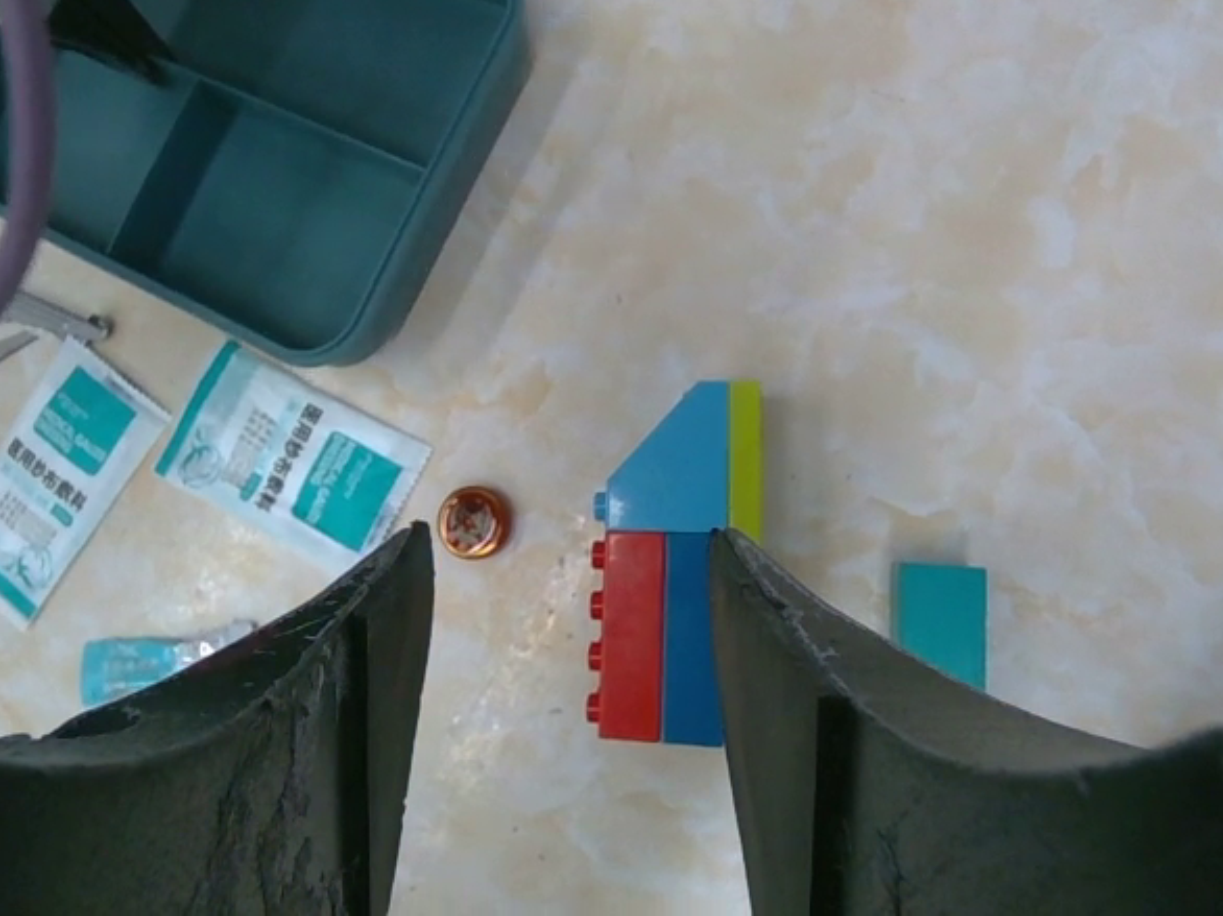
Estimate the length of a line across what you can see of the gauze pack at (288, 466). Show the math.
True size ~ 5.7 cm
Opposite edges: (257, 527), (327, 394)
Size in pixels = sqrt((327 - 257)**2 + (527 - 394)**2) = 150 px
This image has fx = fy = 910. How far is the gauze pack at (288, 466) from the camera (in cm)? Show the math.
Distance from the camera = focal length * true size / size in pixels = 910 * 5.7 / 150 = 34.6 cm
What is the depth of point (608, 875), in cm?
30.1
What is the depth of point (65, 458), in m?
0.360
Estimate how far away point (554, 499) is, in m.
0.322
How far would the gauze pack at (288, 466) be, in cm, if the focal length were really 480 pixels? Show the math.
Distance from the camera = focal length * true size / size in pixels = 480 * 5.7 / 150 = 18.2 cm
